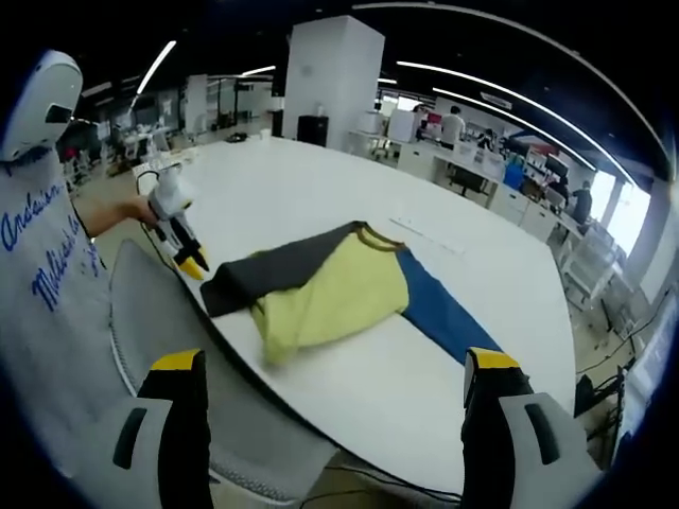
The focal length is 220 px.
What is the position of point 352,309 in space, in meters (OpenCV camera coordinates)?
(0.030, 0.093, 0.383)

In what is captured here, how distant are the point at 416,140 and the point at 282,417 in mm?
3119

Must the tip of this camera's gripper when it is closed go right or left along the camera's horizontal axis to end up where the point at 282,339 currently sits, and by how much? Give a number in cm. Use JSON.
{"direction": "left", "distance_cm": 8.4}

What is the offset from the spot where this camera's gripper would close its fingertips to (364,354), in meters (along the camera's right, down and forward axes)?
(0.034, 0.101, 0.202)

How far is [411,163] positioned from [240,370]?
257.3cm

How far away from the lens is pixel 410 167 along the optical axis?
2337 millimetres

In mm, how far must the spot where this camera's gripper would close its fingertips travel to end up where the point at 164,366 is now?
105

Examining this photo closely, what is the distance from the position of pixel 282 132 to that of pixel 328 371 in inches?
146.24

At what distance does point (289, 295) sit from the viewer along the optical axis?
38.3 centimetres

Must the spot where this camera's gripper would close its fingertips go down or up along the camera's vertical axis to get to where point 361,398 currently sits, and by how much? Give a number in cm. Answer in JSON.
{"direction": "down", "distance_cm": 14.7}

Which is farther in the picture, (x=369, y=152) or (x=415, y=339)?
(x=369, y=152)

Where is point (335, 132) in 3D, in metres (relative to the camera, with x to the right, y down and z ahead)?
(0.003, -1.698, 2.746)

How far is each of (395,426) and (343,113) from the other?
3.255 metres

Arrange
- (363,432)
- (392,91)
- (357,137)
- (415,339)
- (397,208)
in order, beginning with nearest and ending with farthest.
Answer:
(363,432) → (415,339) → (397,208) → (357,137) → (392,91)

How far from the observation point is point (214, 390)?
0.247 meters

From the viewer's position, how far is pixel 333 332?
0.330 metres

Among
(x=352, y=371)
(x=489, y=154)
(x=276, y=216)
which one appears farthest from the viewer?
(x=489, y=154)

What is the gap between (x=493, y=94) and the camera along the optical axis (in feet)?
11.503

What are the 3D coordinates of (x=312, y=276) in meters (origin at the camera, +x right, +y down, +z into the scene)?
(-0.046, 0.040, 0.440)

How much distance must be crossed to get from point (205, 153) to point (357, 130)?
2017mm

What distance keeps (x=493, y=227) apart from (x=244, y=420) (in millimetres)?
1047

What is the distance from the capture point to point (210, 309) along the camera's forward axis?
1.151 ft

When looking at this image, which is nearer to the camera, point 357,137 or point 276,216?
point 276,216

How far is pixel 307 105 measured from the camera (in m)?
2.696

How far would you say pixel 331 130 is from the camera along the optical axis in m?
2.761

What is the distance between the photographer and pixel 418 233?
649mm

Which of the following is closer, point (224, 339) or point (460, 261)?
point (224, 339)
